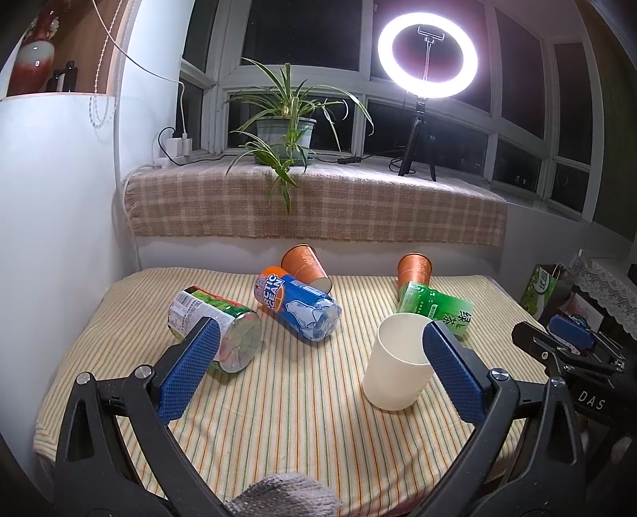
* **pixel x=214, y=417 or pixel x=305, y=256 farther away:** pixel x=305, y=256
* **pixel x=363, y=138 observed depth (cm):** 112
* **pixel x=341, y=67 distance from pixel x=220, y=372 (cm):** 129
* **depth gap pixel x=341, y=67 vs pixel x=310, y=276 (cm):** 57
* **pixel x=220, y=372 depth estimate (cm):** 26
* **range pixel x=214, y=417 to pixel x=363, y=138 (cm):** 122
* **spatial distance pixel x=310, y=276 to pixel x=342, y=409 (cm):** 21
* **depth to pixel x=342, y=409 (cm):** 23
